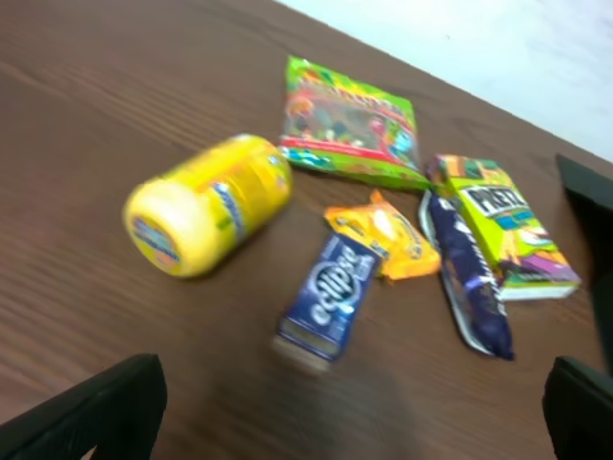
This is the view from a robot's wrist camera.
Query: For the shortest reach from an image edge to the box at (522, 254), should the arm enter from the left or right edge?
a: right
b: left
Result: a
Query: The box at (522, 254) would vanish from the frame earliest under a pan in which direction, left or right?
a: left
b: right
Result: a
